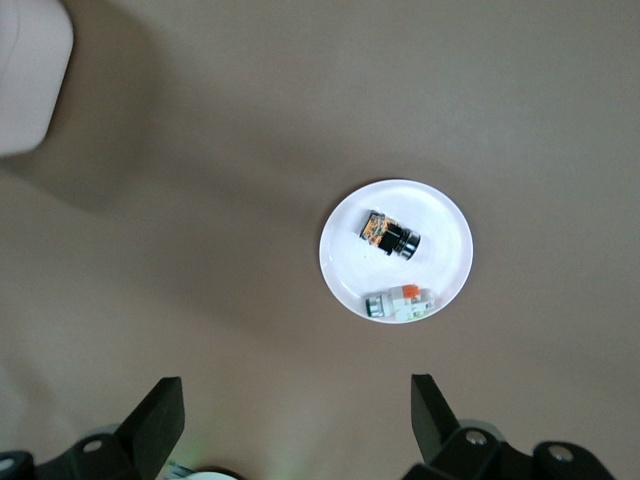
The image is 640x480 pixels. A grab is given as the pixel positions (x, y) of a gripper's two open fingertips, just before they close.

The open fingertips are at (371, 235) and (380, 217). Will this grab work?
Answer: No

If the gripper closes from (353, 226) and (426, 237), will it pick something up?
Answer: Yes

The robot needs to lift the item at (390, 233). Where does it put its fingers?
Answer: [[377, 253], [400, 214]]

